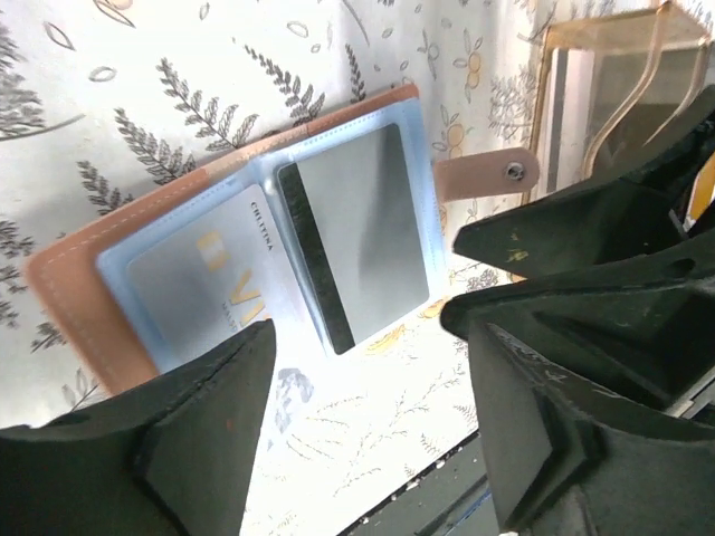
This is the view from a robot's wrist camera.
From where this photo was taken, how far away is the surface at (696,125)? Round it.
18 cm.
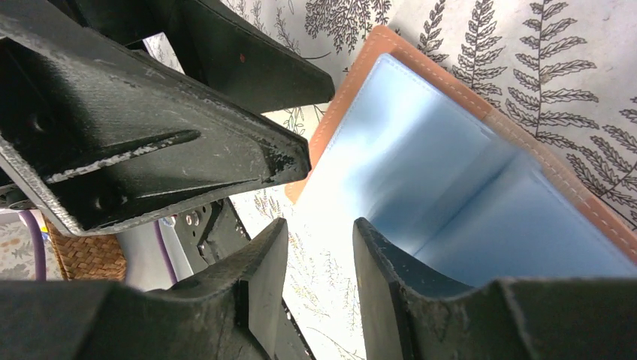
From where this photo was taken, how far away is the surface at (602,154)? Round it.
10 cm.
